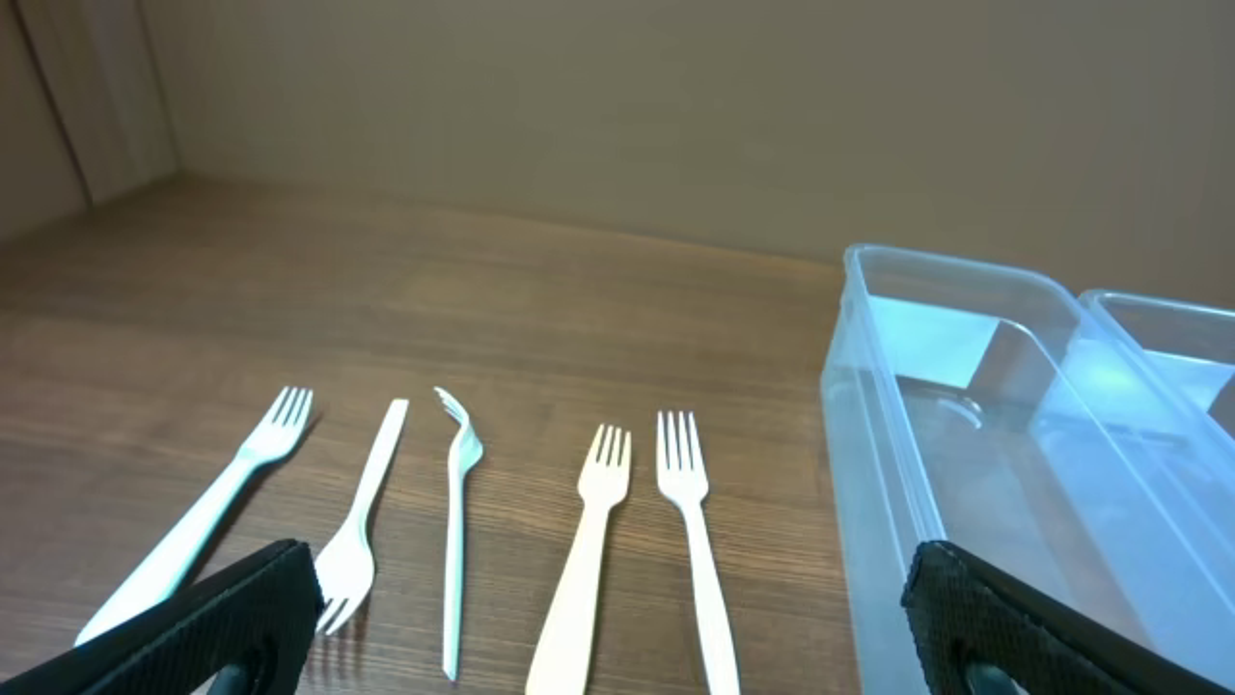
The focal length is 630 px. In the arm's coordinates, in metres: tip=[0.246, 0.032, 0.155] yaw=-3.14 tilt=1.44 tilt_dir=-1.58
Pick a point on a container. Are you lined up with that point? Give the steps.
Container: pixel (1017, 446)
Going straight down, the gripper lands: below the picture
Error right in the picture ≈ 0.274 m
Error up in the picture ≈ 0.239 m
Picture right, in the arm's axes = (cos(yaw), sin(yaw)) = (cos(-3.14), sin(-3.14)) = (-1.000, -0.002)
Picture up, in the arm's axes = (-sin(yaw), cos(yaw)) = (0.002, -1.000)
Move = error right × picture right + error up × picture up = 0.274 × (-1.000, -0.002) + 0.239 × (0.002, -1.000) = (-0.274, -0.240) m
New position = tip + move = (0.246, 0.032) + (-0.274, -0.240) = (-0.028, -0.208) m
Distance to move = √((-0.274)² + (-0.240)²) = 0.364 m
Lined up (within 0.02 m)? 0.364 ≥ 0.02, so no
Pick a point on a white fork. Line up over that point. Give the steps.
White fork: pixel (564, 647)
Going straight down, the gripper lands: below the picture
Error right in the picture ≈ -0.005 m
Error up in the picture ≈ 0.086 m
Picture right, in the arm's axes = (cos(yaw), sin(yaw)) = (cos(-3.14), sin(-3.14)) = (-1.000, -0.002)
Picture up, in the arm's axes = (-sin(yaw), cos(yaw)) = (0.002, -1.000)
Move = error right × picture right + error up × picture up = -0.005 × (-1.000, -0.002) + 0.086 × (0.002, -1.000) = (0.005, -0.086) m
New position = tip + move = (0.246, 0.032) + (0.005, -0.086) = (0.251, -0.054) m
Distance to move = √(0.005² + (-0.086)²) = 0.086 m
Already lined up (within 0.02 m)? 0.086 ≥ 0.02, so no
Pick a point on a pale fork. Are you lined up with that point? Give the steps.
Pale fork: pixel (680, 456)
Going straight down, the gripper lands: below the picture
Error right in the picture ≈ 0.052 m
Error up in the picture ≈ 0.207 m
Picture right, in the arm's axes = (cos(yaw), sin(yaw)) = (cos(-3.14), sin(-3.14)) = (-1.000, -0.002)
Picture up, in the arm's axes = (-sin(yaw), cos(yaw)) = (0.002, -1.000)
Move = error right × picture right + error up × picture up = 0.052 × (-1.000, -0.002) + 0.207 × (0.002, -1.000) = (-0.052, -0.207) m
New position = tip + move = (0.246, 0.032) + (-0.052, -0.207) = (0.194, -0.175) m
Distance to move = √((-0.052)² + (-0.207)²) = 0.213 m
Lined up (within 0.02 m)? 0.213 ≥ 0.02, so no
